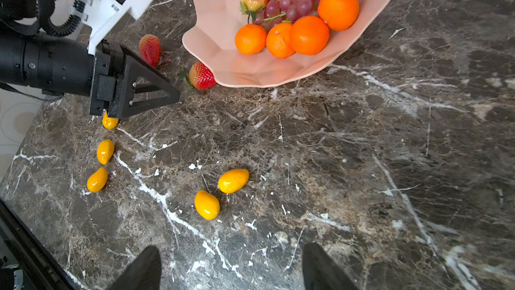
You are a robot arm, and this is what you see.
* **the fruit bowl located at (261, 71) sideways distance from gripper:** 42 mm right
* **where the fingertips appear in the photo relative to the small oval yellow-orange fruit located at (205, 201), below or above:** below
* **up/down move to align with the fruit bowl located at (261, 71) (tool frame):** 24 mm up
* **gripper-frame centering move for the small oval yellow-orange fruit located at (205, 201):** 30 mm left and 102 mm down
